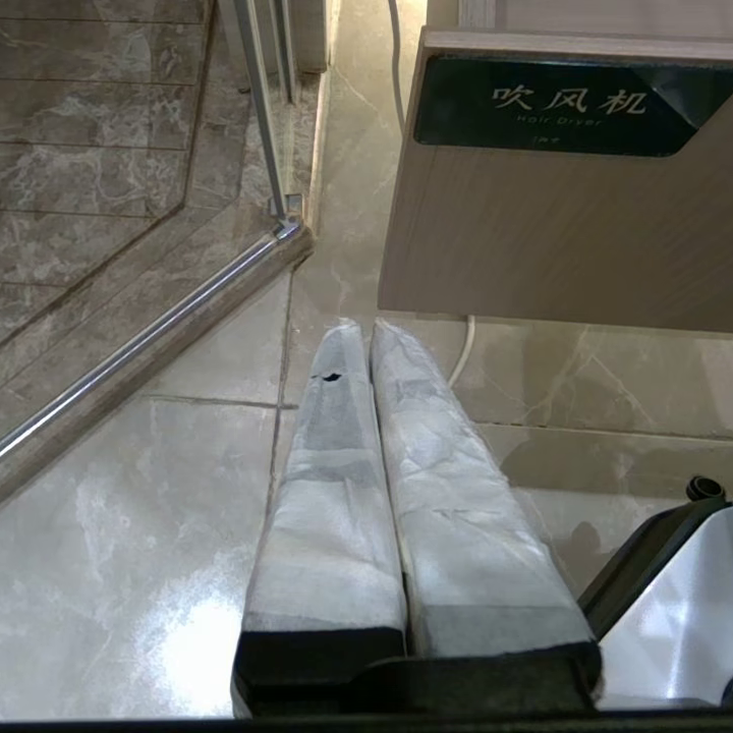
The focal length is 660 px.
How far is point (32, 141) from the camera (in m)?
0.704
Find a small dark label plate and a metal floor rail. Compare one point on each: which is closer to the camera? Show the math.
Small dark label plate: pixel (573, 105), depth ≈ 22.0 cm
Metal floor rail: pixel (86, 391), depth ≈ 61.0 cm
Compare the depths: 22.0 < 61.0
Answer: small dark label plate
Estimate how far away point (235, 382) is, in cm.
64.8
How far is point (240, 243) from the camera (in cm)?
64.7
